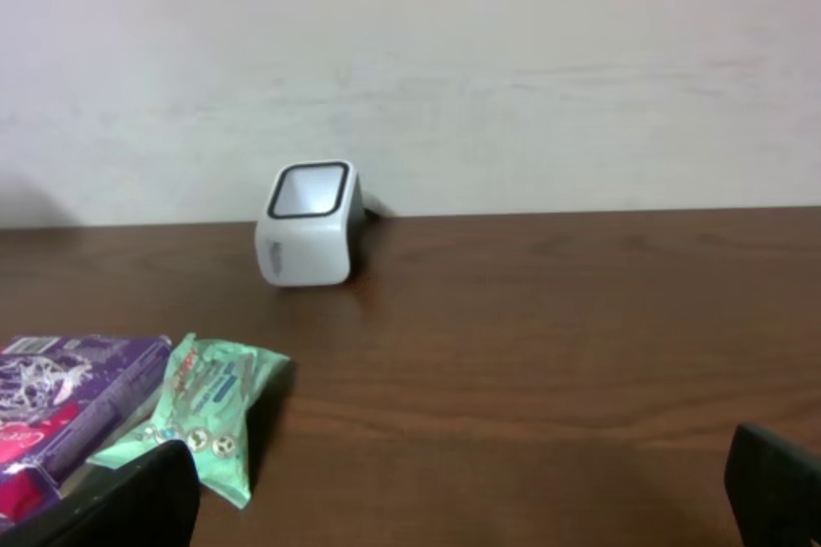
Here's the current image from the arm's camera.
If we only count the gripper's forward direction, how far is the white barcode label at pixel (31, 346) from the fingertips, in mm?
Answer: 225 millimetres
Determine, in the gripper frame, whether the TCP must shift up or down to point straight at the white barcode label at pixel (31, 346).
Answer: down
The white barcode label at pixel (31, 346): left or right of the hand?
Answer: left
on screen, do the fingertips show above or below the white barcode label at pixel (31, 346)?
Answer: below
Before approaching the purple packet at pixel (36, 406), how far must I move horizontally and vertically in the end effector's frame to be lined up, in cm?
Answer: left by 23.5 centimetres, down by 11.1 centimetres
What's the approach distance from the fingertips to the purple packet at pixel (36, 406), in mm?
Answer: 167 millimetres
